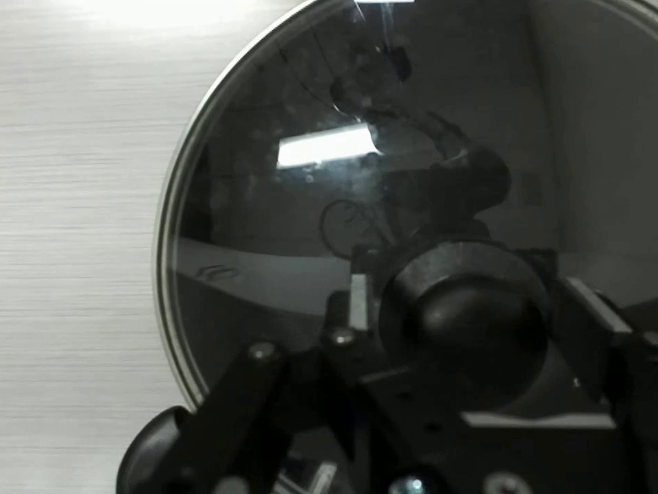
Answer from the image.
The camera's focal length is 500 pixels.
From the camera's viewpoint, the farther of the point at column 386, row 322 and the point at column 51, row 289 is the point at column 51, row 289.
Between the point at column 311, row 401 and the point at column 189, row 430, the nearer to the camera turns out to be the point at column 189, row 430.
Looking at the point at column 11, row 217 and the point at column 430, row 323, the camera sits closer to the point at column 430, row 323.
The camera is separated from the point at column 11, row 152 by 325 mm.
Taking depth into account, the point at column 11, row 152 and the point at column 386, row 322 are 282 mm apart.
